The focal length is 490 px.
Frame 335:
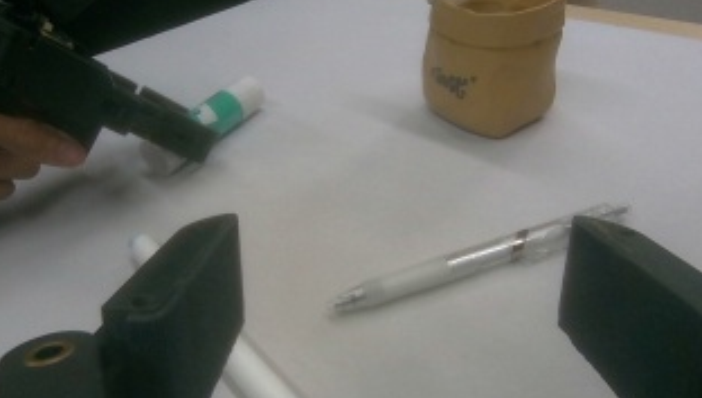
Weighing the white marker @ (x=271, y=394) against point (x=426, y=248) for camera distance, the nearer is the white marker @ (x=271, y=394).
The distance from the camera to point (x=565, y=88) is 345mm.
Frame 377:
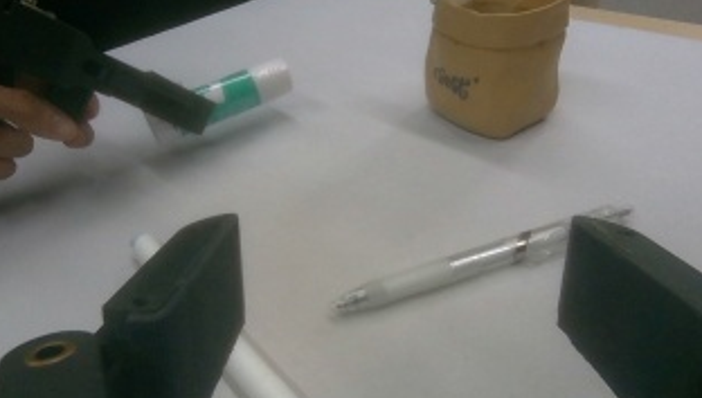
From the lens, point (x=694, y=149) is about 275mm away.
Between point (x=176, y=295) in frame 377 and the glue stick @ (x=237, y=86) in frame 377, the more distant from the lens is the glue stick @ (x=237, y=86) in frame 377.
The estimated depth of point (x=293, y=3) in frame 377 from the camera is 572mm.
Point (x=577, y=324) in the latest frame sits 94mm from the camera.
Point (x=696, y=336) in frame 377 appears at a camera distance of 66mm.
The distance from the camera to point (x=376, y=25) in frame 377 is 488mm.
